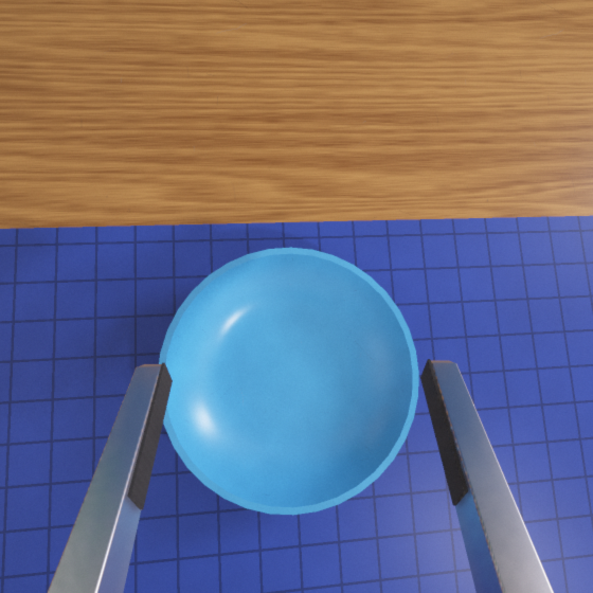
**Determine how far the end effector tips are from the bowl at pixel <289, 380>.**
9.1 cm

**How far away is pixel <60, 420> from the hand's fingertips?**
14.2 cm

**Please estimate how far pixel <567, 419> lies ahead of the gripper tips along its pointing axis.**
3.7 cm

**Horizontal alignment with pixel <54, 380> requires moving which way, left or right?**
left

**Does pixel <567, 419> appear on the left or right relative to the tool tip?**
right

**Is pixel <54, 380> beyond where the jaws end up after a 6 cm advance along their pointing direction?**
no

